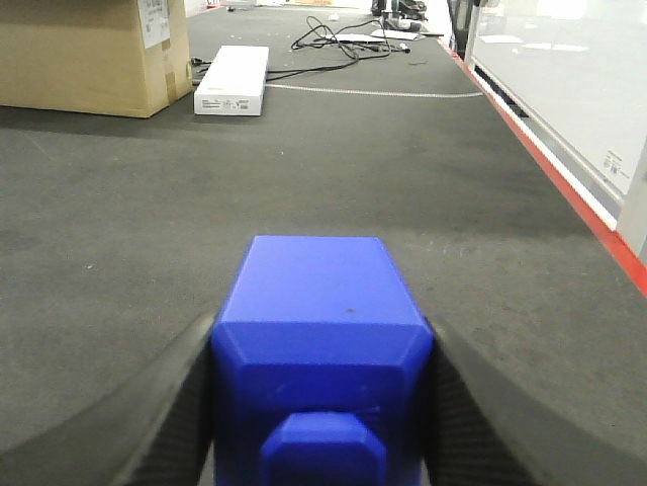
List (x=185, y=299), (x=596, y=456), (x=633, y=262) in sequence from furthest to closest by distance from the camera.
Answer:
(x=633, y=262)
(x=185, y=299)
(x=596, y=456)

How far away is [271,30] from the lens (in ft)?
7.34

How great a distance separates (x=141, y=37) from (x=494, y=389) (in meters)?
1.02

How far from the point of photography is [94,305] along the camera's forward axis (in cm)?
49.7

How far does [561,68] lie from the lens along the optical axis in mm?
944

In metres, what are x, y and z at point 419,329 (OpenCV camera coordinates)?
(0.020, 0.022, 0.105)

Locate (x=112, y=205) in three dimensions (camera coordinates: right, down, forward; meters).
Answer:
(-0.290, -0.030, 0.687)

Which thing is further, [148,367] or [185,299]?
[185,299]

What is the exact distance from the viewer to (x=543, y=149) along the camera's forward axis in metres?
0.96

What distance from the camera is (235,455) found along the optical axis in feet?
0.33

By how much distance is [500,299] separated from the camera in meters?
0.53

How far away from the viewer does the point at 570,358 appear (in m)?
0.46

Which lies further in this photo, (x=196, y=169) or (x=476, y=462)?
(x=196, y=169)

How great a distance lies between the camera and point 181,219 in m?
0.66

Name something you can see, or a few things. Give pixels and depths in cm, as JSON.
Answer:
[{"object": "conveyor", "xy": [435, 173], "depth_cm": 83.6}]

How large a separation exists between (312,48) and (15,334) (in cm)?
161.4

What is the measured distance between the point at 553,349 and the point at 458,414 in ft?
1.41

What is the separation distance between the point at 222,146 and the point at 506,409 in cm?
87.5
